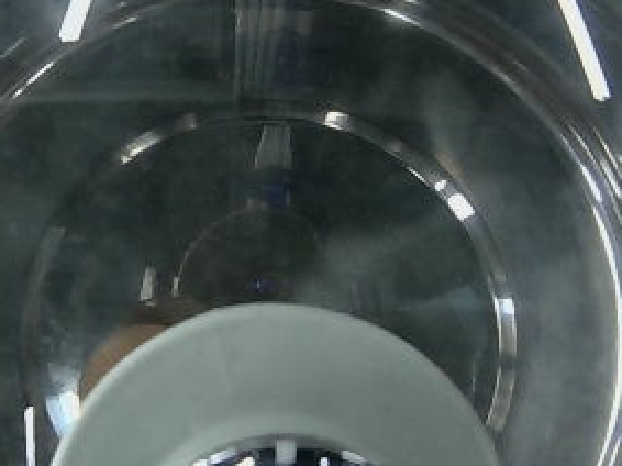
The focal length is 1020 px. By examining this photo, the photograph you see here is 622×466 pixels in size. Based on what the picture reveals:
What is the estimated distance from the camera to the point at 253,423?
0.485 feet

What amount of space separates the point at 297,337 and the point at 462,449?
0.098 ft

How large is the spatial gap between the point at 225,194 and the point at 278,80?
0.117ft

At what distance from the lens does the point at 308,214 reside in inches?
10.57

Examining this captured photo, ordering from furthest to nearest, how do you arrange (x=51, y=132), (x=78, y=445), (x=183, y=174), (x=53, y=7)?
1. (x=183, y=174)
2. (x=51, y=132)
3. (x=53, y=7)
4. (x=78, y=445)

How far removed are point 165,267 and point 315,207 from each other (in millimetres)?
43

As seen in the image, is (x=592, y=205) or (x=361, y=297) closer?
(x=592, y=205)

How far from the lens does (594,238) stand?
24.7 centimetres

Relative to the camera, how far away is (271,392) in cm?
15.0

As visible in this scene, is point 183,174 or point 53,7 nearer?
point 53,7

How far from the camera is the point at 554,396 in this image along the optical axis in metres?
0.259

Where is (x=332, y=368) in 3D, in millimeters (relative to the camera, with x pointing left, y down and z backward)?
(-3, 20, -152)

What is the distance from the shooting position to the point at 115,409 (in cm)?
15.0

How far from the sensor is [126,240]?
26.6cm

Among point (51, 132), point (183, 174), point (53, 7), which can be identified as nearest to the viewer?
point (53, 7)

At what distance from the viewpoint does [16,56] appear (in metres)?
0.209

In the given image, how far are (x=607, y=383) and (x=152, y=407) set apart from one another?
138 mm

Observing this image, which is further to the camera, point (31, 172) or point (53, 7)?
point (31, 172)

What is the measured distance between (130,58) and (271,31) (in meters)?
0.034

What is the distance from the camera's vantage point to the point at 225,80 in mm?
251

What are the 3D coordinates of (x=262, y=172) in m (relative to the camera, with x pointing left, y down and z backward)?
(0.013, -0.016, -0.268)

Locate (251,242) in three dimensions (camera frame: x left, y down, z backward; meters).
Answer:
(0.016, 0.003, -0.271)

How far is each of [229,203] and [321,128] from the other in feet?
0.105
